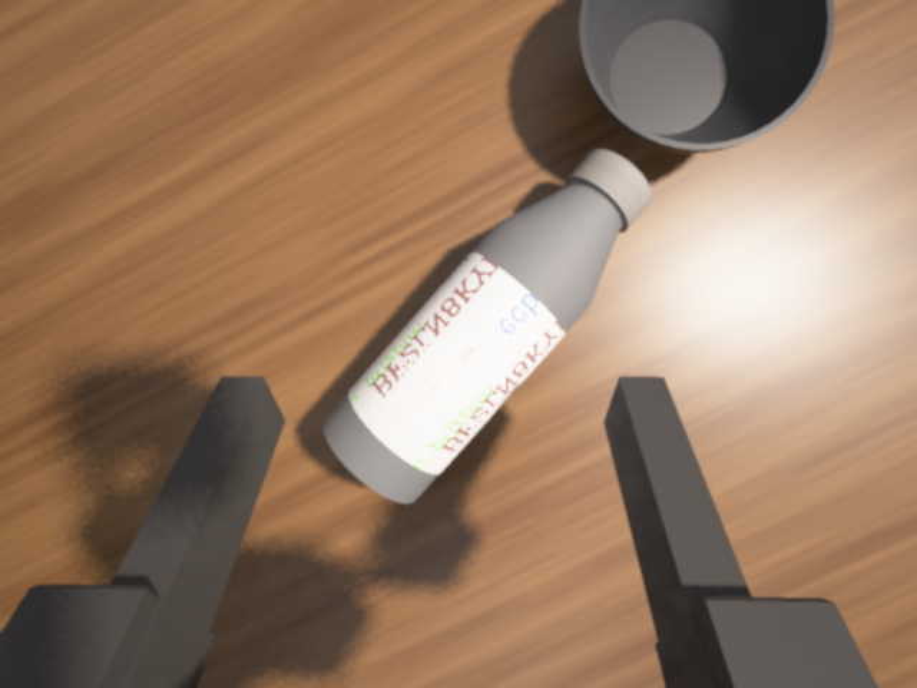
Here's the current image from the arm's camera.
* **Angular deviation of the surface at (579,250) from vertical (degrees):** 63 degrees
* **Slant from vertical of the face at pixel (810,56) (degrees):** 16 degrees
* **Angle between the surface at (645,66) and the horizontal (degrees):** 0 degrees
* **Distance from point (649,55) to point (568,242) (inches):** 4.1 inches
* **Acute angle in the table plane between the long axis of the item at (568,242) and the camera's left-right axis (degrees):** 48 degrees
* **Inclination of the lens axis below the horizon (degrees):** 87 degrees
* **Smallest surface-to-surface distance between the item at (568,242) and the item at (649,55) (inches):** 0.4 inches
